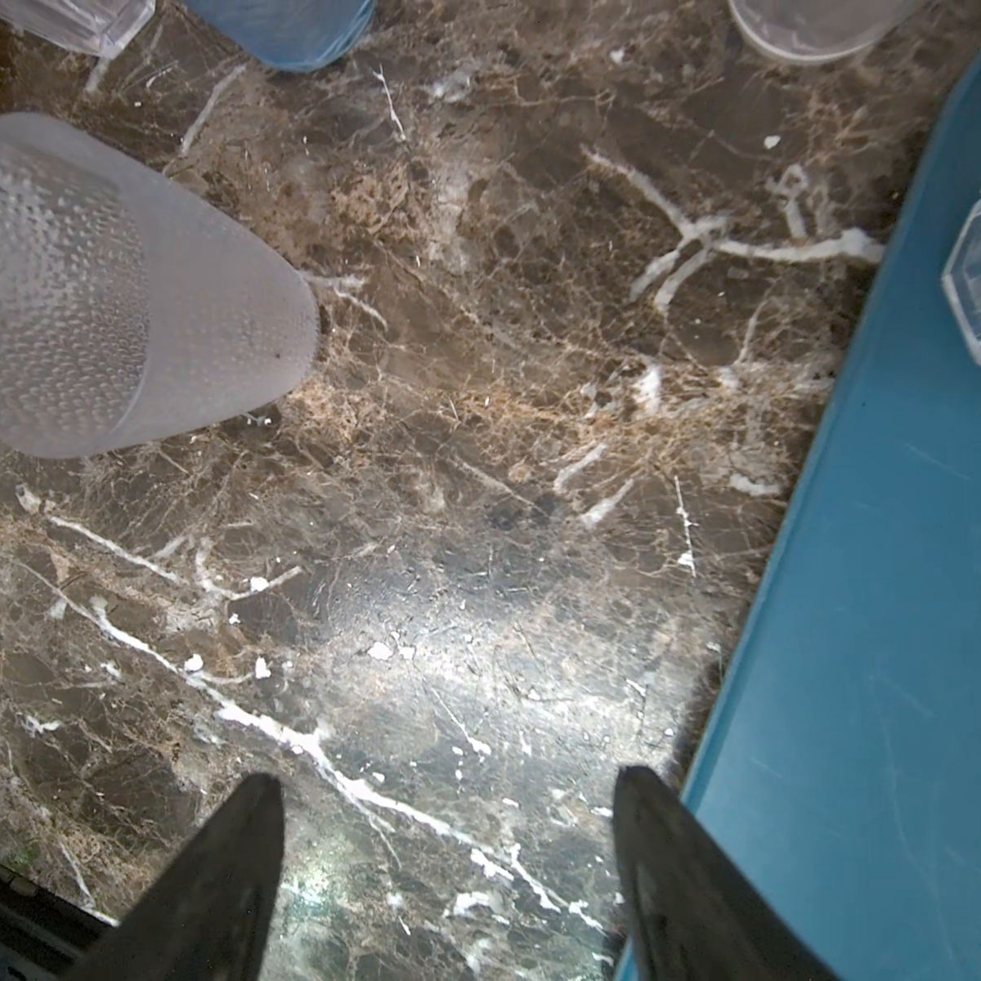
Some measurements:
Up or down in my own frame, to aim at the blue tumbler?
Up

In this picture, the blue tray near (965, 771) is left of the gripper or right?
Right

Quick one: lateral offset from the jaws to the blue tumbler, in cm?
Left 5.3 centimetres

How far must I push the gripper forward so the fingertips line up with the blue tray, in cm?
Approx. 6.0 centimetres

